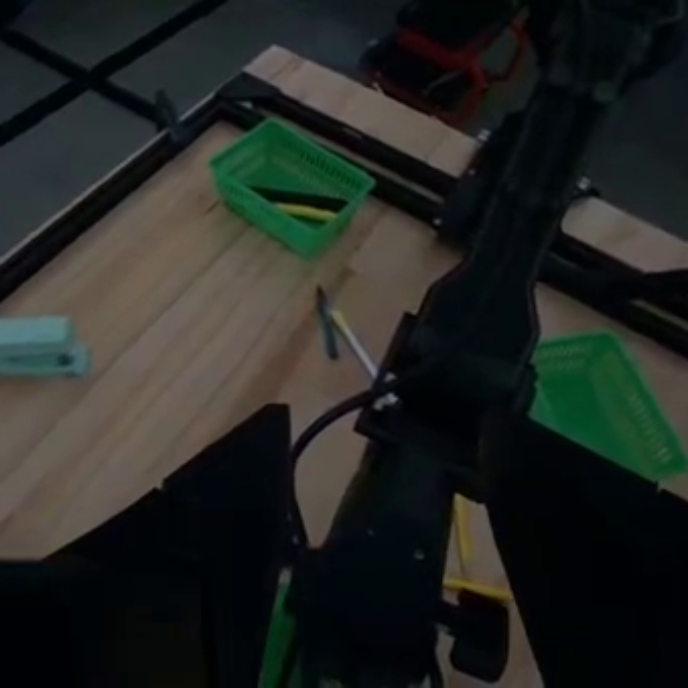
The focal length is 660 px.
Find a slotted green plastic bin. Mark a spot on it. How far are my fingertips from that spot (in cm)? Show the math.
Where the fingertips would meet: at (396, 443), depth: about 11.0 cm
Slotted green plastic bin: at (274, 159), depth: about 78.1 cm
Forward = object depth - fingertip depth = 78.1 - 11.0 = 67.1 cm
Right of the fingertips: about -8.1 cm
Down from the fingertips: about -22.0 cm
Straight-line distance = sqrt(forward^2 + right^2 + down^2) = sqrt(67.1^2 + (-8.1)^2 + (-22.0)^2) = 71.1 cm
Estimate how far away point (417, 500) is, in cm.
31.2
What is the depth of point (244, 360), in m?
0.633
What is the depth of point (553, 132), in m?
0.344
